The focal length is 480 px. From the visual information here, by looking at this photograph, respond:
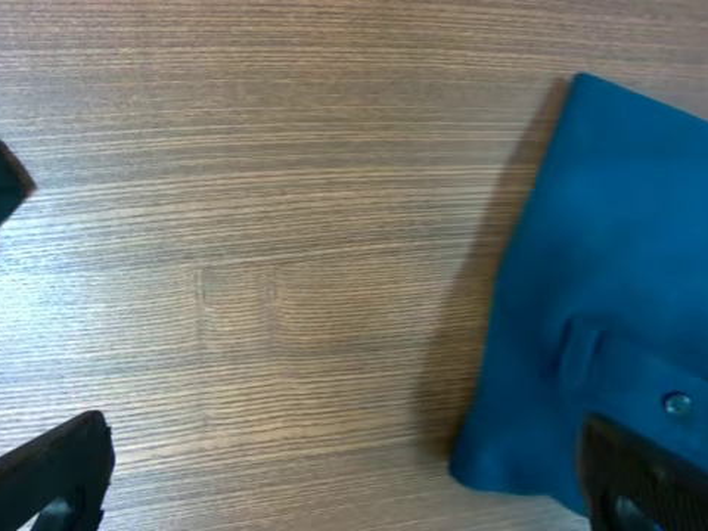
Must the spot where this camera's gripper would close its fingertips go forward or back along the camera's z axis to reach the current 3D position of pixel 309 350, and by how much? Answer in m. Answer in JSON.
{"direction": "forward", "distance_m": 0.159}

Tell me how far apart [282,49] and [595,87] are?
185 millimetres

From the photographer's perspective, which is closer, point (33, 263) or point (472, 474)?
point (33, 263)

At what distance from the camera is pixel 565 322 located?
265 mm

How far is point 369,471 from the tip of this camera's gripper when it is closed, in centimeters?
18.4

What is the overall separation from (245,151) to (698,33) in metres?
0.298

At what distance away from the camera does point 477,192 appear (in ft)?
0.902

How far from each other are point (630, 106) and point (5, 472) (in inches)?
12.91

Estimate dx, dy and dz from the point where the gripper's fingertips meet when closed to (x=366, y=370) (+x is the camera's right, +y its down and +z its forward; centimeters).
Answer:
(0.9, 2.3, 16.6)

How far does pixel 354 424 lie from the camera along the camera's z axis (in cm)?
25.9

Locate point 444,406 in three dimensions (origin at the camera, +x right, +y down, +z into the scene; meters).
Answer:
(0.051, 0.079, 0.270)

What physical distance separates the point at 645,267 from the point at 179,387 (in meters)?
0.263

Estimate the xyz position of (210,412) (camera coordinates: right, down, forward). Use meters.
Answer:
(-0.074, 0.075, 0.243)

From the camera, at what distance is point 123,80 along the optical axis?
236 millimetres

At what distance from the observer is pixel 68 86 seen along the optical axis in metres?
0.230

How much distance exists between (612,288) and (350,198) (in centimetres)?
15.5

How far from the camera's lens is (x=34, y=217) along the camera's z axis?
0.744 ft

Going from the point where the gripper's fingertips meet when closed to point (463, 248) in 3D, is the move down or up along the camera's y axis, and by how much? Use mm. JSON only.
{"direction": "up", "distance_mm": 44}

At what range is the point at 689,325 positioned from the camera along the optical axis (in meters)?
0.273

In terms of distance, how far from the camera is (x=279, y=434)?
25.1 cm

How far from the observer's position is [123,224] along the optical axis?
0.772ft

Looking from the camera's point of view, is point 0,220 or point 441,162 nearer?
point 0,220

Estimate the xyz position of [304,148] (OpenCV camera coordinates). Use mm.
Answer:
(-26, -62, 254)

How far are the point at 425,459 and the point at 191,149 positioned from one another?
0.209 meters

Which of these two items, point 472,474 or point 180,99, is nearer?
point 180,99
